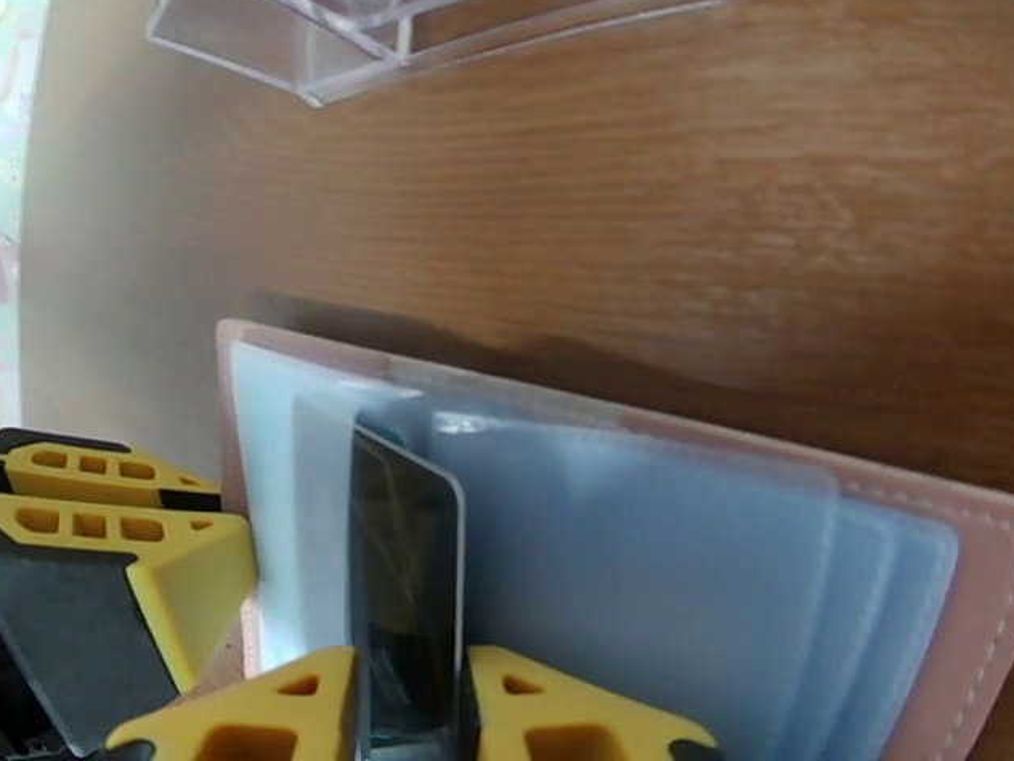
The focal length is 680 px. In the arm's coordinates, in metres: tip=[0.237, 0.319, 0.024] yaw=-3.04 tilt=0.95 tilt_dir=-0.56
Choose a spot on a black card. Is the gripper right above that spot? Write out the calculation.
Black card: at (405, 541)
Going straight down, the gripper lands at: (449, 653)
Offset right in the picture ≈ -0.004 m
Offset up in the picture ≈ 0.018 m
Picture right, in the arm's axes = (cos(yaw), sin(yaw)) = (cos(-3.04), sin(-3.04)) = (-0.995, -0.101)
Picture up, in the arm's axes = (-sin(yaw), cos(yaw)) = (0.101, -0.995)
Move = offset right × picture right + offset up × picture up = -0.004 × (-0.995, -0.101) + 0.018 × (0.101, -0.995) = (0.006, -0.018) m
New position = tip + move = (0.237, 0.319) + (0.006, -0.018) = (0.243, 0.301) m
Length of the move = √(0.006² + (-0.018)²) = 0.019 m
Lined up (within 0.02 m)? 0.019 < 0.02, so yes
